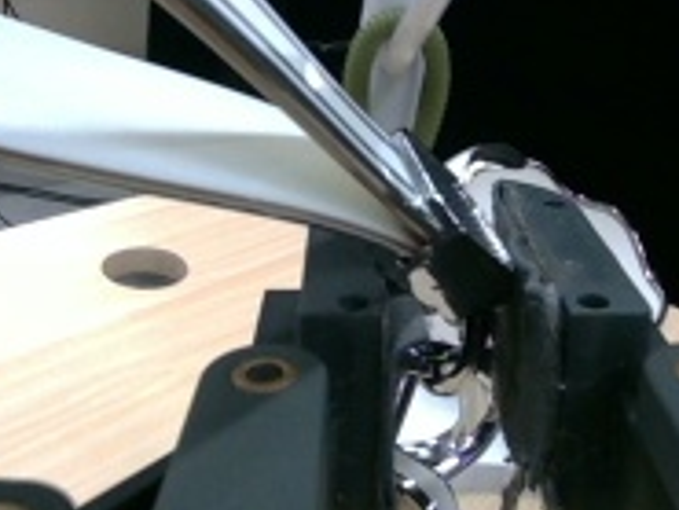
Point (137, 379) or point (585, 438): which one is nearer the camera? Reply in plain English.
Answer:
Going with point (585, 438).
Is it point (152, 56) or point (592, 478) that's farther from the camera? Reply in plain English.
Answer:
I think point (152, 56).
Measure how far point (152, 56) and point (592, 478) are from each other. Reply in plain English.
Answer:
The distance is about 144.5cm.
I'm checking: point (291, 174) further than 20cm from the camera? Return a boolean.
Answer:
false
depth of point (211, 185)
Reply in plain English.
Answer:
Its depth is about 8.1cm.
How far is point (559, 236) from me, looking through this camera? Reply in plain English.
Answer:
9.2cm or so.
